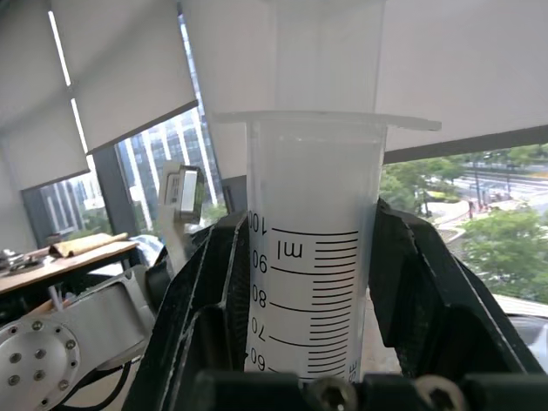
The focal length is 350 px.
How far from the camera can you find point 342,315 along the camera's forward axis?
0.090 m

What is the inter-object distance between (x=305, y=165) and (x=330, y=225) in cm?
1.5

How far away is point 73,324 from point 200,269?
0.194 metres

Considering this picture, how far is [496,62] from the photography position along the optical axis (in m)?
0.541

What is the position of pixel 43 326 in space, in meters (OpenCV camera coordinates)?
(-0.140, 0.074, 0.205)

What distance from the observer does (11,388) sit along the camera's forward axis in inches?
8.13

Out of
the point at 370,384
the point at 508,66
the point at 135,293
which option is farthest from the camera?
the point at 508,66

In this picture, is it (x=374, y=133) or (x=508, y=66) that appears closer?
(x=374, y=133)

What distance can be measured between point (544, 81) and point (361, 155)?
59.4 cm

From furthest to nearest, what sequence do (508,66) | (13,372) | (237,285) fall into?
(508,66) → (13,372) → (237,285)

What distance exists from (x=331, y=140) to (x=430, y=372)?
5.2 cm

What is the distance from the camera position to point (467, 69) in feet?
1.876

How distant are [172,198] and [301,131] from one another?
0.163 meters

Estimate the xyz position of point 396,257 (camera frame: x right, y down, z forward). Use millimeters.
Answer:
(27, 12, 77)

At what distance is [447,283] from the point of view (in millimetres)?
64

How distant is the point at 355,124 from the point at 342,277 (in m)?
0.037

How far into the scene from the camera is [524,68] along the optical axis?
0.519 metres

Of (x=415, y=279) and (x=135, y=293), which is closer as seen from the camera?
(x=415, y=279)

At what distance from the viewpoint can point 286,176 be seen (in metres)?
0.082

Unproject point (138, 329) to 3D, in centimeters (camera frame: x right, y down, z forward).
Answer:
(-10.3, 9.5, 25.9)

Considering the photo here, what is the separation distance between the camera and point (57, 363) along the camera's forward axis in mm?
214

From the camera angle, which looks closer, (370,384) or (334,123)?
(370,384)

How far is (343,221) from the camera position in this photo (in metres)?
0.082
